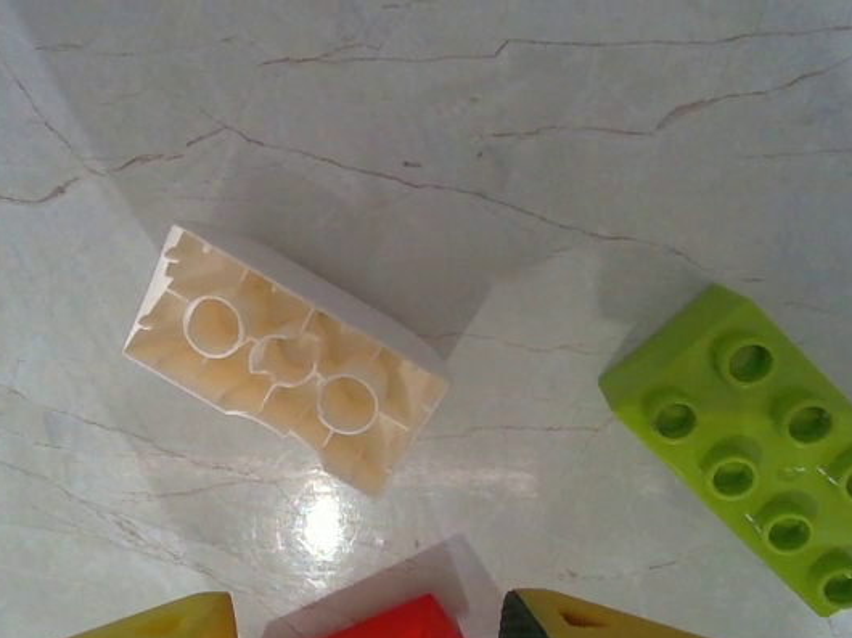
If the left and right halves of the photo were swapped, would the green lego near 717,392 end up in the left half?

Yes.

From the camera's perspective, should a hand pushing the green lego near 717,392 sideways away from the gripper start on its right or left side?

Left.

